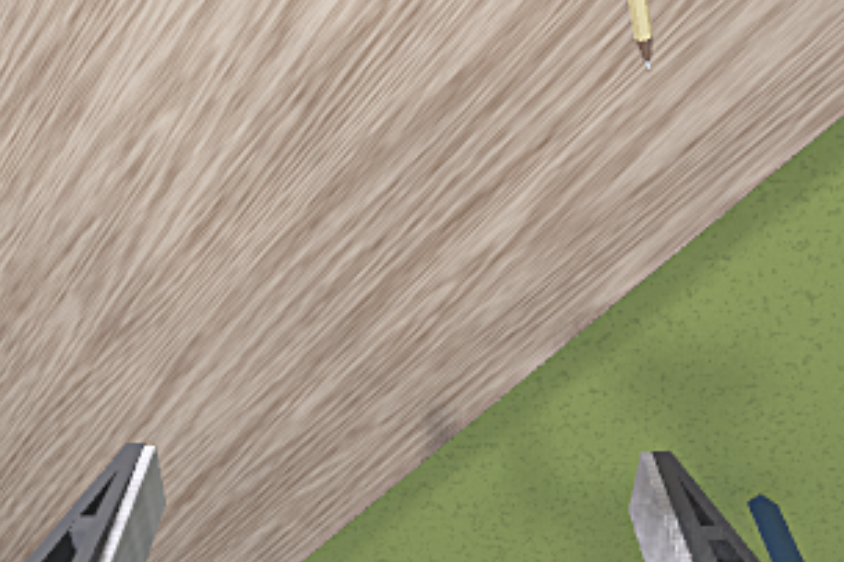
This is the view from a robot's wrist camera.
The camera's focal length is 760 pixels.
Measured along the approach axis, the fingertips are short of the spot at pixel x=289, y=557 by 230 mm.
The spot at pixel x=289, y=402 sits 305 mm from the gripper's fingertips.
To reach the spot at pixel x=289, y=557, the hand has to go left.
